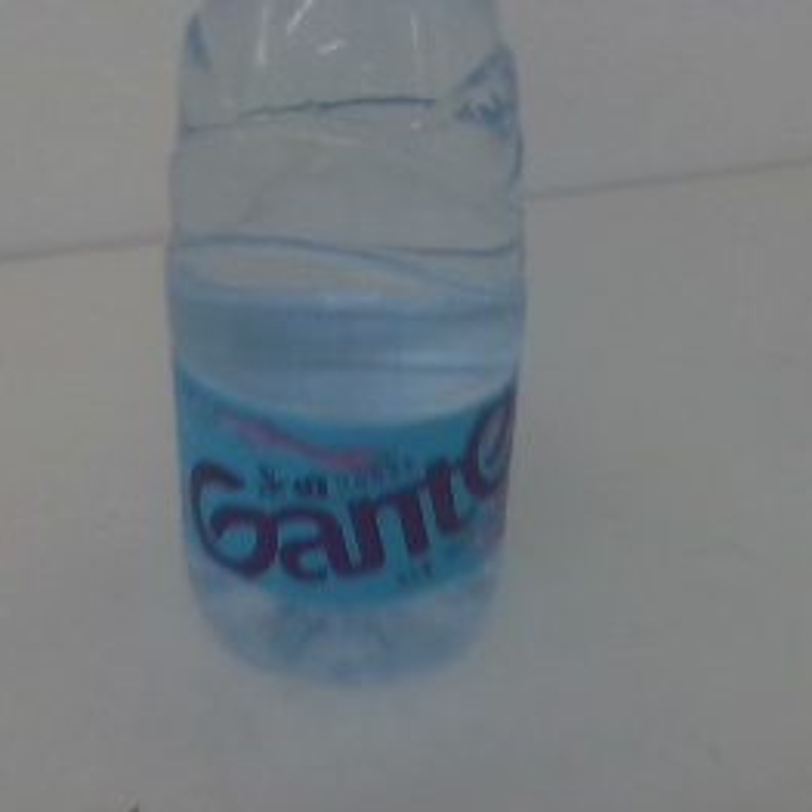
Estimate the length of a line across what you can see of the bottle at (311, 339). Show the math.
Real size ≈ 6.3 cm
Opposite edges: (171, 339), (523, 339)
Size in pixels = 523 - 171 = 352 px
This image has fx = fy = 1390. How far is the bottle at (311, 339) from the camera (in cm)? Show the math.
Distance = focal length * real size / size in pixels = 1390 * 6.3 / 352 = 24.9 cm
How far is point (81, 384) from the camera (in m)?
0.362
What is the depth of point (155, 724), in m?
0.264
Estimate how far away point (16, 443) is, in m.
0.338
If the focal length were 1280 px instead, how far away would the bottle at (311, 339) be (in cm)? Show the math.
Distance = focal length * real size / size in pixels = 1280 * 6.3 / 352 = 22.9 cm
